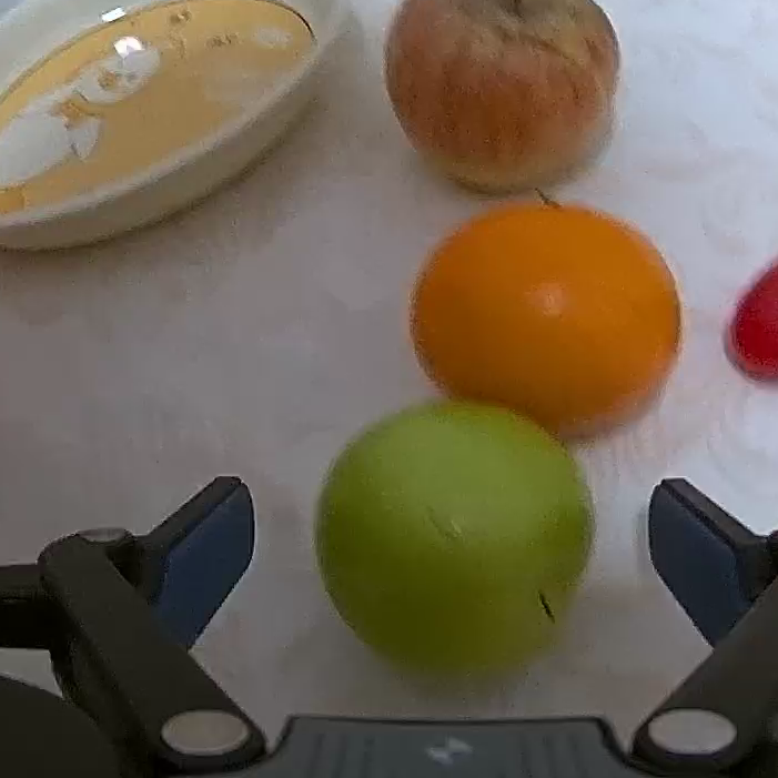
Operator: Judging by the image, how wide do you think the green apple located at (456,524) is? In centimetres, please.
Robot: Roughly 4.5 cm
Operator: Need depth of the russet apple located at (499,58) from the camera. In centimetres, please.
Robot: Roughly 21.6 cm
